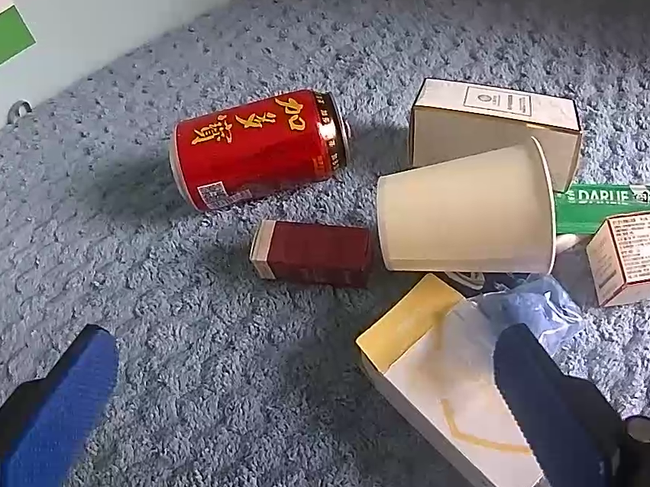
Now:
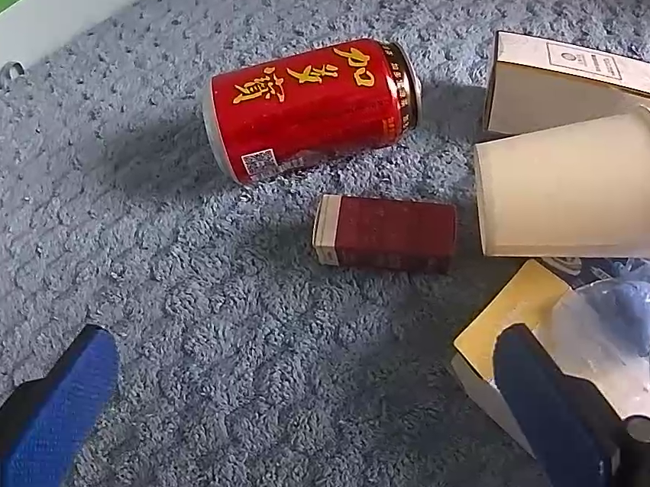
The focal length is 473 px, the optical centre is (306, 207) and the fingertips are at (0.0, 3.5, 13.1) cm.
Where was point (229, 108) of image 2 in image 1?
[188, 148]
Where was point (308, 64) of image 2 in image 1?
[252, 112]
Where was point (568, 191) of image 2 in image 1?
[450, 213]
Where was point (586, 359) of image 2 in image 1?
[466, 359]
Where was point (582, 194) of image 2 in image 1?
[462, 215]
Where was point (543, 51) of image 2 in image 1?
[461, 94]
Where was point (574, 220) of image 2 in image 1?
[456, 240]
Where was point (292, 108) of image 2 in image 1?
[239, 149]
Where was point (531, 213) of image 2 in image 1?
[417, 233]
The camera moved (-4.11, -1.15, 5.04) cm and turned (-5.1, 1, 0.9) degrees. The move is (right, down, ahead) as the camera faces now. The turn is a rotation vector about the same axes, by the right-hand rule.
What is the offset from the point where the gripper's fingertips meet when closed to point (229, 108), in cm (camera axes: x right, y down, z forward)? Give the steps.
Match in image 1: (188, 148)
Lens distortion: small
Corrected for the turn = (188, 148) rotated by (5.1, -1, -0.9) degrees = (176, 106)
Disparity in x = 176 - 229 = -53 px
Pixels from centre = 176 - 306 = -130 px
Depth = (focal length * move right - pixels from centre * move ahead) / disparity = (473 * (-4.11) - (-130) * 5.04) / (-53) = (-1944.03 - (-655.2)) / (-53) = -1288.83 / (-53) = 24.3 cm
Right of the camera = (x - centre x) * depth / focal length = (229 - 306) * 24.3 / 473 = -4.0 cm
Down from the camera = (y - centre y) * depth / focal length = (108 - 207) * 24.3 / 473 = -5.1 cm
From the fingertips = (right, down, depth) - fingertips = (-4.0, -5.1, 24.3) - (0.0, 3.5, 13.1) = (-4.0, -8.6, 11.2) cm
Between the fingers? no
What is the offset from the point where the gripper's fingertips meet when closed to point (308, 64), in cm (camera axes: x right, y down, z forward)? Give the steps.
Match in image 1: (252, 112)
Lens distortion: small
Corrected for the turn = (252, 112) rotated by (5.1, -1, -0.9) degrees = (240, 68)
Disparity in x = 240 - 308 = -68 px
Pixels from centre = 240 - 306 = -66 px
Depth = (focal length * move right - pixels from centre * move ahead) / disparity = (473 * (-4.11) - (-66) * 5.04) / (-68) = (-1944.03 - (-332.64)) / (-68) = -1611.39 / (-68) = 23.7 cm
Right of the camera: about 0.1 cm
Down from the camera: about -7.4 cm
From the fingertips = (right, down, depth) - fingertips = (0.1, -7.4, 23.7) - (0.0, 3.5, 13.1) = (0.1, -10.9, 10.6) cm
Between the fingers? no
